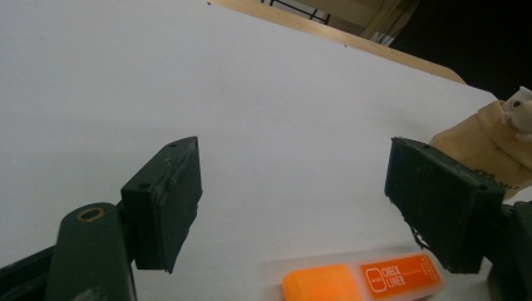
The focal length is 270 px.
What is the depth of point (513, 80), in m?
1.030
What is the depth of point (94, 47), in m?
0.196
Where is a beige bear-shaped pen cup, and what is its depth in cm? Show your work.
Pixel: (486, 142)
Endpoints: (477, 112), (521, 188)
Apparent size = √((521 - 477)² + (188 - 112)²) = 88 px
Real size ≈ 7.6 cm
Distance from the camera = focal length × real size / apparent size = 270 × 7.6 / 88 = 23.3 cm
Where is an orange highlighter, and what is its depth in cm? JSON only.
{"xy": [402, 277], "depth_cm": 15.8}
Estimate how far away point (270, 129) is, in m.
0.217
